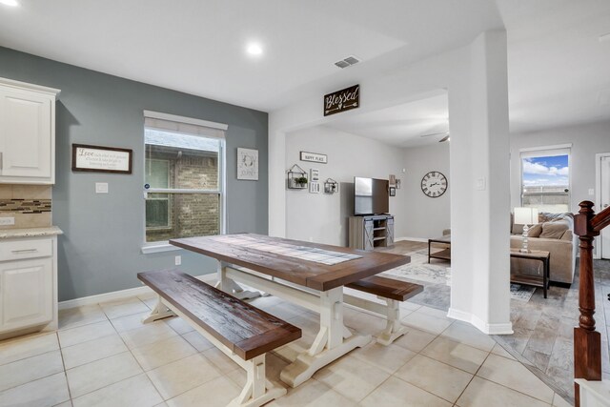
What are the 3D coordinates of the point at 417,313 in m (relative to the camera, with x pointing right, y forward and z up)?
(1.10, 2.88, -1.07)

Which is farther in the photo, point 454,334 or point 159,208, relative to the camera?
point 159,208

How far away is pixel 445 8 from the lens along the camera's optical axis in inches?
84.3

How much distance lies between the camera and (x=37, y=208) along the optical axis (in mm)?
2877

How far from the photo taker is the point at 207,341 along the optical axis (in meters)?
2.30

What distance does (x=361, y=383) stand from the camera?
5.86 feet

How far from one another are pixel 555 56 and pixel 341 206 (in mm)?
3952

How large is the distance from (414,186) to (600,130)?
3.65 m

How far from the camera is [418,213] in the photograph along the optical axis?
25.6 ft

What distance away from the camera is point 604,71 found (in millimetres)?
3295

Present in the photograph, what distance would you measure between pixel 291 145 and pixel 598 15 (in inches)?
149

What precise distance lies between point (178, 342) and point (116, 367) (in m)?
0.43

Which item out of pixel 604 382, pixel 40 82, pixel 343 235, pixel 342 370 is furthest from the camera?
pixel 343 235

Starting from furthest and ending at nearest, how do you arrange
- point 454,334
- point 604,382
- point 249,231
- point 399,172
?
point 399,172 > point 249,231 > point 454,334 > point 604,382

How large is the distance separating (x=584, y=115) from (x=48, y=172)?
7.53 m

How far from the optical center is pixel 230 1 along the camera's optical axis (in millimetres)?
2094

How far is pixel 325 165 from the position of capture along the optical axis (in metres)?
5.79

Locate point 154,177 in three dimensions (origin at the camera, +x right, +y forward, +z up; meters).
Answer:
(-1.87, 3.67, 0.32)

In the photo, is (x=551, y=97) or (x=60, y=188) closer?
(x=60, y=188)

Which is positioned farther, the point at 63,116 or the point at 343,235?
the point at 343,235

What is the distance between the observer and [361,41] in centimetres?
261

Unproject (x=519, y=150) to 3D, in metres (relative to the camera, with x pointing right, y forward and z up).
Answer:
(4.55, 6.24, 1.13)

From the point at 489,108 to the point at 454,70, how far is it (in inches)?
22.0
